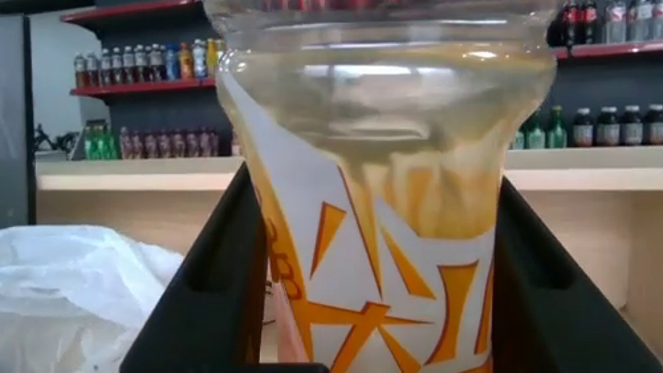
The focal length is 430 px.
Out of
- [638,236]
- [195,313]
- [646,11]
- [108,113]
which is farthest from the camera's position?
[108,113]

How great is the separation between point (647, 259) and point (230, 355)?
46.7 cm

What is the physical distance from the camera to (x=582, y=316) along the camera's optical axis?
0.07m

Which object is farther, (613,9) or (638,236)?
(613,9)

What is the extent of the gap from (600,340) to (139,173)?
53.0 cm

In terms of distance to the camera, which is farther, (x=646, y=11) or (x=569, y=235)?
(x=646, y=11)

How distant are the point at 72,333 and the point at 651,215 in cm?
56.7

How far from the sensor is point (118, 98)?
223.1 centimetres

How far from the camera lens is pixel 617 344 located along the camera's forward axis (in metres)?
0.07

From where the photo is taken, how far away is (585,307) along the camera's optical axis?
2.96 inches

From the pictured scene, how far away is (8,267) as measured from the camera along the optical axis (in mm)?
376

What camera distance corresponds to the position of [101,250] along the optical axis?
0.41 metres

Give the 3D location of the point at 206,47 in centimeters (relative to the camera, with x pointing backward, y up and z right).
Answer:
(-201.3, 65.1, -59.0)

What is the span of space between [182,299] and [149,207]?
0.58 meters

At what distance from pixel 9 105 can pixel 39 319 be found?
28.3 centimetres

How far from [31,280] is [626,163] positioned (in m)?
0.55

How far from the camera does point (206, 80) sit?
6.526 feet

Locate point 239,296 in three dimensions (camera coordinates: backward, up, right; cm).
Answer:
(-7.8, -2.0, -1.7)

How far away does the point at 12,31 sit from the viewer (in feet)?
1.75

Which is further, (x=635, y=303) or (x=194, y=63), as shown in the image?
(x=194, y=63)

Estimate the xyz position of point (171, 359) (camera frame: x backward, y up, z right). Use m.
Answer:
(-0.066, -0.026, -0.024)

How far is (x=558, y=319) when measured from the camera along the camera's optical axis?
0.239ft

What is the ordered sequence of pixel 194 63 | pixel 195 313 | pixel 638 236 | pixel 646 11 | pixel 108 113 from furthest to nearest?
1. pixel 108 113
2. pixel 194 63
3. pixel 646 11
4. pixel 638 236
5. pixel 195 313
